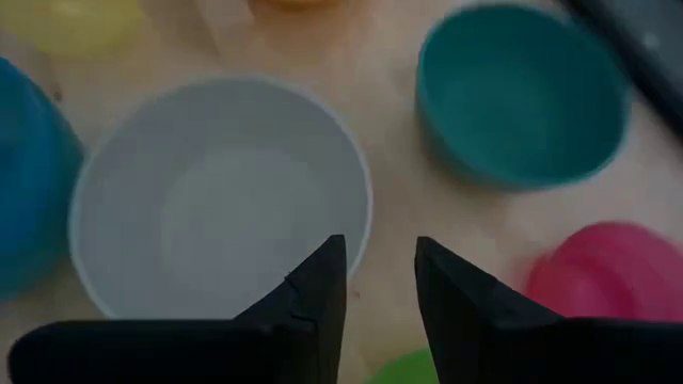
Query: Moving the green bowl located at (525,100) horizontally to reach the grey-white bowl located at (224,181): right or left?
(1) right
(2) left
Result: 2
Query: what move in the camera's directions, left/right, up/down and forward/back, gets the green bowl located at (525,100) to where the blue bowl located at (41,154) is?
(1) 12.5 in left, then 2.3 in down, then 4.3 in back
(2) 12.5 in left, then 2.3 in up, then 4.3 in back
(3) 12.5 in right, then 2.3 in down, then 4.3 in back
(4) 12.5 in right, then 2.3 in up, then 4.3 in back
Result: 1
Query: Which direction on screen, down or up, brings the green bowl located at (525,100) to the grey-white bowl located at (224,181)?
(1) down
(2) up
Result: 1
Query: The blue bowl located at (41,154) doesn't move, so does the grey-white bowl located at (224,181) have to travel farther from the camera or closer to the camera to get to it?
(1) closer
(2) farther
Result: 1
